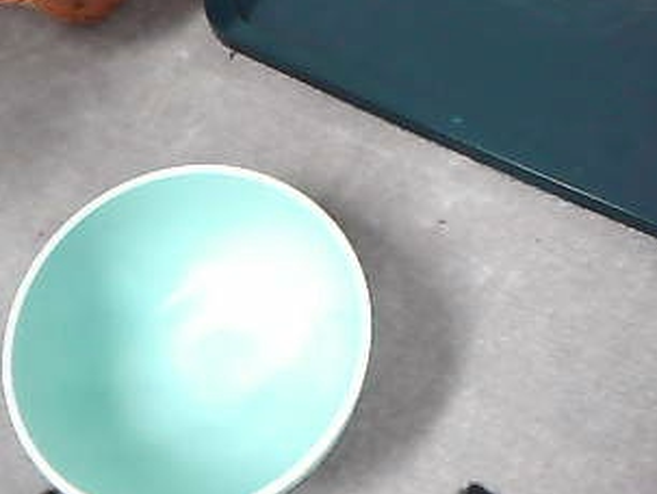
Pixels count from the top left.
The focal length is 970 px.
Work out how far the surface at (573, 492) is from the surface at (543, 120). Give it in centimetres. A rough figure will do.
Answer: about 14 cm
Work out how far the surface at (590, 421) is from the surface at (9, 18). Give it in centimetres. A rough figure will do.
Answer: about 31 cm
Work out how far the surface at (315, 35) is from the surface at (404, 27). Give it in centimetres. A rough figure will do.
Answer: about 4 cm
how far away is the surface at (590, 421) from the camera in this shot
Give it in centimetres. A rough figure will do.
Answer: about 33 cm
